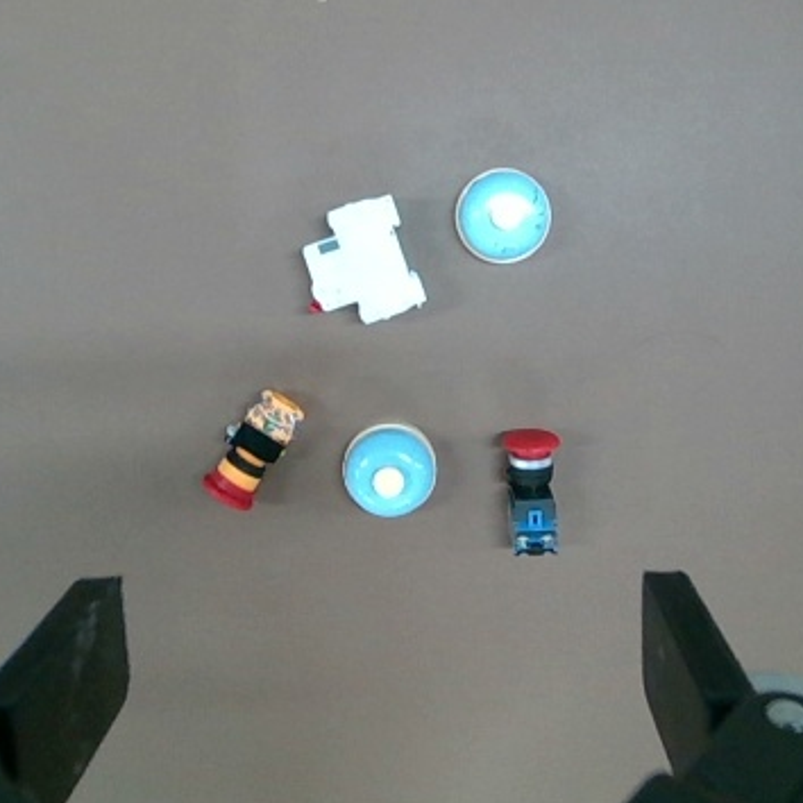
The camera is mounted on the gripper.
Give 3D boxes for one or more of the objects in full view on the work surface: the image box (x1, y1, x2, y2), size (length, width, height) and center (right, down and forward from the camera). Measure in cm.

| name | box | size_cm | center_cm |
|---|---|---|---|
| blue round lid | [456, 168, 551, 263] | [6.0, 5.6, 3.9] | [6.7, -12.3, 57.0] |
| blue round lid | [345, 424, 438, 517] | [5.7, 5.4, 3.9] | [-0.7, 4.4, 60.3] |
| toy figurine | [501, 429, 560, 556] | [8.0, 3.4, 3.5] | [8.7, 5.8, 60.6] |

